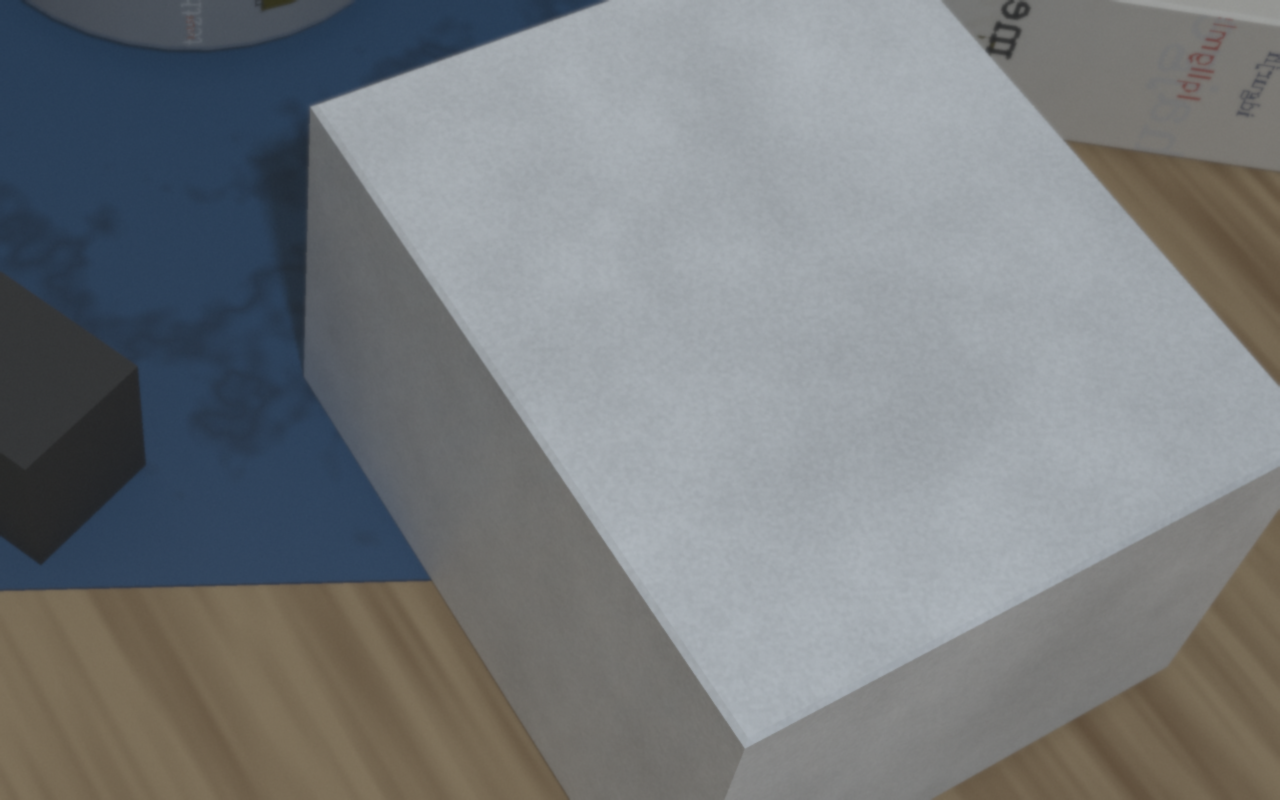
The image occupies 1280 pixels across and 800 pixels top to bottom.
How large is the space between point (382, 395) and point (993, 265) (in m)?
0.094

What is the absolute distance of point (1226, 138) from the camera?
423 millimetres

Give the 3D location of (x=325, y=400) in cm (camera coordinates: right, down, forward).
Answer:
(-5.2, 0.0, 36.7)

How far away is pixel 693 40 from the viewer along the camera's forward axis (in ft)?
1.095

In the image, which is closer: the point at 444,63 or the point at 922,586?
the point at 922,586

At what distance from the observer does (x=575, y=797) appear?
0.333 metres

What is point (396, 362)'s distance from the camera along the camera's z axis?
328 mm

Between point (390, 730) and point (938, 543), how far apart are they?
0.097 m

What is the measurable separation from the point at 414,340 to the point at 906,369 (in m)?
0.070

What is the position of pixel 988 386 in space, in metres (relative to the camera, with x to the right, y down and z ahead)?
(0.048, -0.002, 0.305)

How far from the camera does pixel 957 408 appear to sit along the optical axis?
30.2 centimetres

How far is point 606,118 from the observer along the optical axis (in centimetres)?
32.3

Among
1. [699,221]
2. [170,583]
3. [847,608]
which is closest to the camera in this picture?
[847,608]

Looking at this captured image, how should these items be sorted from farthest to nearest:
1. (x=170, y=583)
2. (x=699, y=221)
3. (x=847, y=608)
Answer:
1. (x=170, y=583)
2. (x=699, y=221)
3. (x=847, y=608)

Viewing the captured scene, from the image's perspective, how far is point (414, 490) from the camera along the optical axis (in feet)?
1.128

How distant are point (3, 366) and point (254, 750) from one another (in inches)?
2.70

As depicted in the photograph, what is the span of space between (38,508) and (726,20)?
127 millimetres

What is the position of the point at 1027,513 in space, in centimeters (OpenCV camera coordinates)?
(5.1, 1.5, 29.4)

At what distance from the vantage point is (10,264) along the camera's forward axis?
0.378m

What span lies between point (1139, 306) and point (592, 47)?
0.289 feet

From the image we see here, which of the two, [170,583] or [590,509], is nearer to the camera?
[590,509]

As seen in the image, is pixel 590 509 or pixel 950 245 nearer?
pixel 590 509

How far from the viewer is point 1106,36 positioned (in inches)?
15.88
